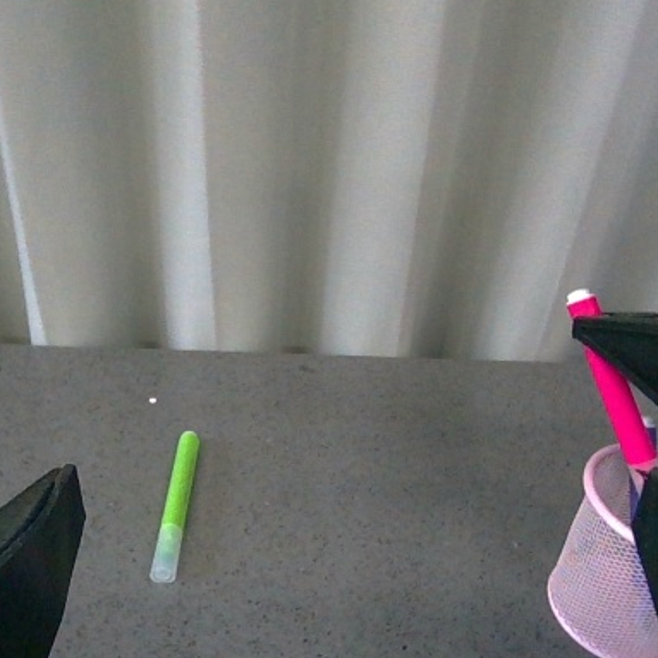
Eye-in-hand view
[request] vertical distance from gripper axis to the green marker (gripper frame)? No need to be exact.
[reply] Down: 0.26 meters.
[request] Is the pink pen sitting left or right of the fingertips?
[reply] Right.
[request] What distance along the pointing axis separates the jaws from the green marker? No need to be exact.
[reply] About 0.24 meters.
[request] Please estimate how far the pink pen lies ahead of the gripper tips along its pointing axis. No need to be exact.
[reply] About 0.20 meters.
[request] Operator question: is the green marker on the right of the gripper? (Y/N)
[reply] N.
